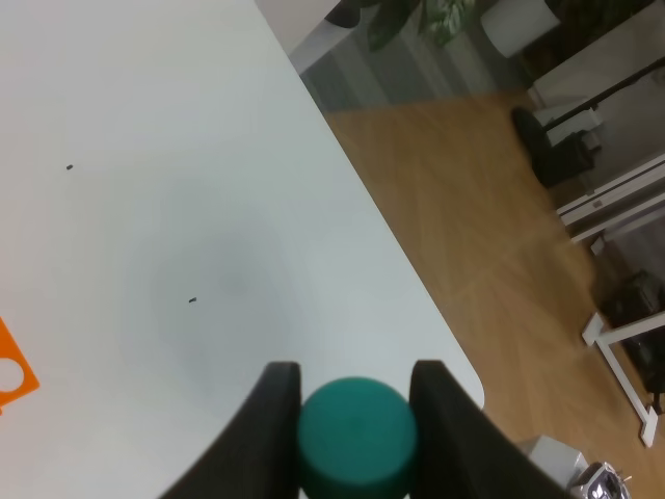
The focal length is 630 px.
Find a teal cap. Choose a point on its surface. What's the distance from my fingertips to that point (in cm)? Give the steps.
Where the fingertips would meet: pixel (355, 407), depth ≈ 12.4 cm
Teal cap: pixel (355, 438), depth ≈ 10.3 cm
Ahead = object depth - fingertip depth = 10.3 - 12.4 = -2.1 cm
Right of the fingertips ≈ -0.1 cm
Down from the fingertips ≈ 0.0 cm
Distance = √(ahead² + right² + down²) = √((-2.1)² + (-0.1)² + 0.0²) = 2.1 cm
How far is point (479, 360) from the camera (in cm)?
241.3
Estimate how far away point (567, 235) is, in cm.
384.4
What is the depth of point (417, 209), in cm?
256.0
